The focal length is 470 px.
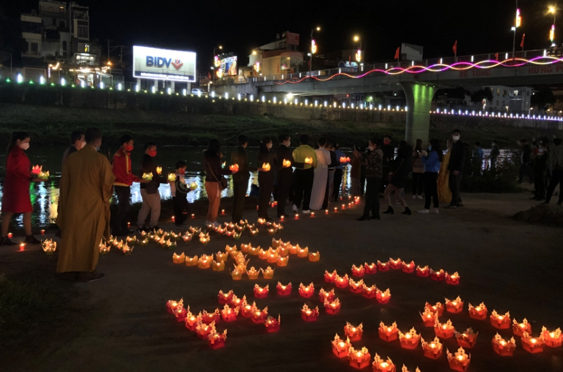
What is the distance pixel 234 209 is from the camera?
958 centimetres

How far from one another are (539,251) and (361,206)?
5.10m

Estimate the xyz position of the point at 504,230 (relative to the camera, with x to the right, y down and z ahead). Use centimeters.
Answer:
(456, 90, 966)

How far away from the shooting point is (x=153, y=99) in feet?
148

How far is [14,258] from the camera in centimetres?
682

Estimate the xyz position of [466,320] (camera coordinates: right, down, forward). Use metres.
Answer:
(1.99, 1.45, 5.10)

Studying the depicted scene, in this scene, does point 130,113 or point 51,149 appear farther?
point 130,113

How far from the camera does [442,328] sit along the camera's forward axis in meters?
4.59

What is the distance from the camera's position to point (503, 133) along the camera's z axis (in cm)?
6291

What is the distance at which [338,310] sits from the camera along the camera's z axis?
525 centimetres

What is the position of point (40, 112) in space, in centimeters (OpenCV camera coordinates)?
(-1932, -586, 3788)

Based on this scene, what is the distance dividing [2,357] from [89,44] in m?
58.5

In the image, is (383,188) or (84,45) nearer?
(383,188)

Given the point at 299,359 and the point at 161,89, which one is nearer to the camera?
the point at 299,359

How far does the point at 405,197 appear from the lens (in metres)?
14.2

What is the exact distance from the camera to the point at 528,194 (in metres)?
15.5

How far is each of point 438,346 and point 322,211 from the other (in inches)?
295

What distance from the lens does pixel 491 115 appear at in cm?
6469

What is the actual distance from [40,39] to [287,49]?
104ft

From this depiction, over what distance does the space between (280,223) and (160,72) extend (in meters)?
43.7

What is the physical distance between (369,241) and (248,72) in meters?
67.0

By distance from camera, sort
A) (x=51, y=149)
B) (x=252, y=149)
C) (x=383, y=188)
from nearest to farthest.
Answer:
1. (x=383, y=188)
2. (x=51, y=149)
3. (x=252, y=149)

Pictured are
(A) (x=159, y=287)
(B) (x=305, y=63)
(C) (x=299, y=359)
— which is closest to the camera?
(C) (x=299, y=359)
